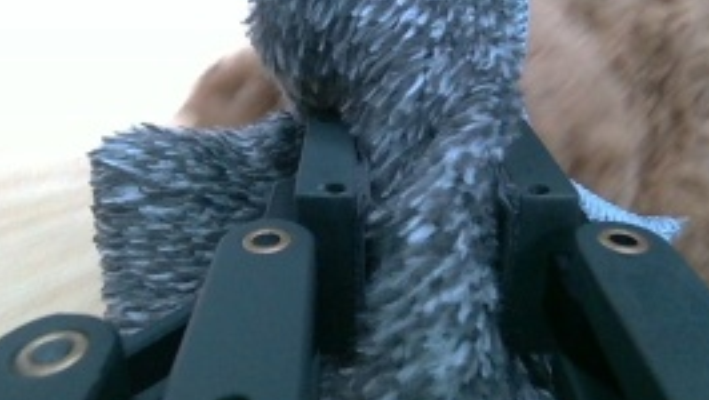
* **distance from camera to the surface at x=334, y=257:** 8.4 centimetres
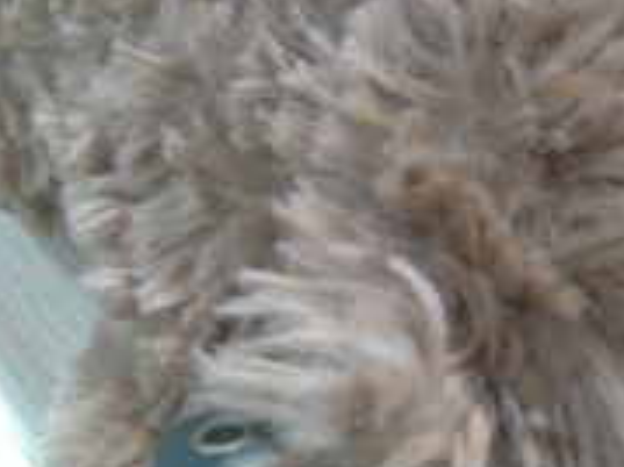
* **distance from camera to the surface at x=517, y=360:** 6.4 centimetres
